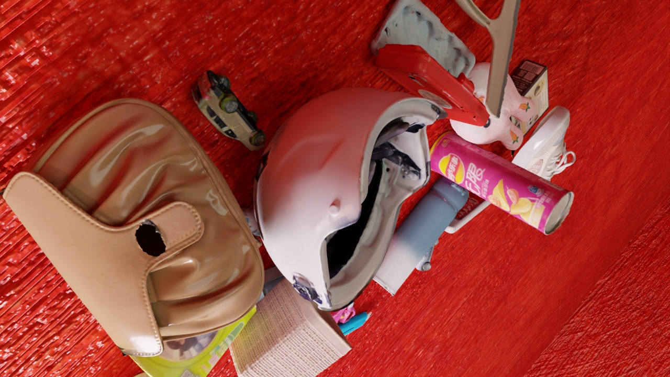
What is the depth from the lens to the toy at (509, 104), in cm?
73.9
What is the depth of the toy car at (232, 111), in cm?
45.9
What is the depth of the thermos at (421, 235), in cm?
80.4
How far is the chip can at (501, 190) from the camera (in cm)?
72.4
